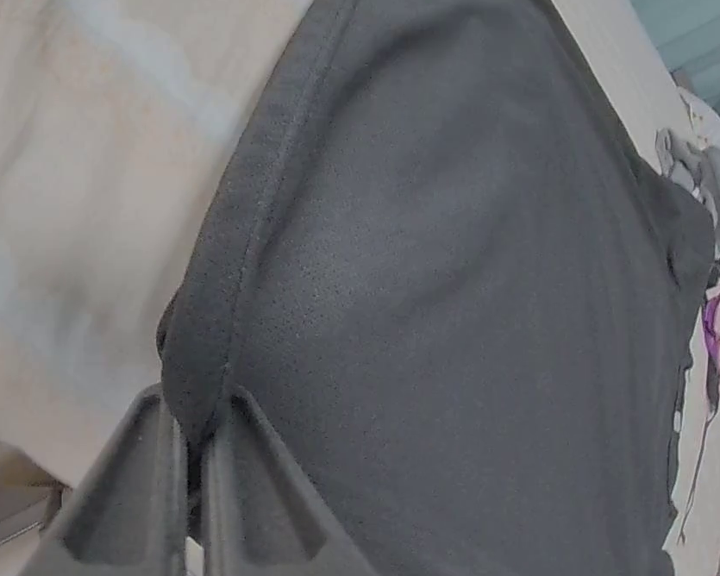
Is the separation between the spot at (31, 500) and the camera under 30 inches? (yes/no)
Answer:
yes
Give the depth of the spot at (19, 244) relative to the camera.
Answer:
3.4 inches
I need the actual distance from the spot at (219, 161) to the spot at (273, 15), not the on-screen one.
Answer:
2.7 inches
Depth comparison between the spot at (273, 15) and the spot at (484, 357): which is farther?
Answer:
the spot at (484, 357)
What's the depth to the spot at (65, 307)?
Answer:
3.7 inches
